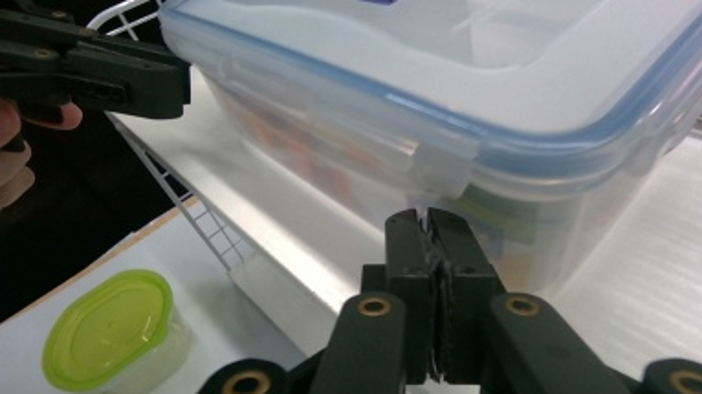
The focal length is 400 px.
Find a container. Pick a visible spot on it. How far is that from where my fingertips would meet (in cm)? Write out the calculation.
Where the fingertips would meet: pixel (419, 242), depth ≈ 11.2 cm
Container: pixel (118, 343), depth ≈ 31.4 cm
Ahead = object depth - fingertip depth = 31.4 - 11.2 = 20.2 cm
Right of the fingertips ≈ -22.3 cm
Down from the fingertips ≈ 9.2 cm
Distance = √(ahead² + right² + down²) = √(20.2² + (-22.3)² + 9.2²) = 31.5 cm
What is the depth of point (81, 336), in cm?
32.5
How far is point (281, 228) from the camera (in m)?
0.160
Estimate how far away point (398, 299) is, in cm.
7.1
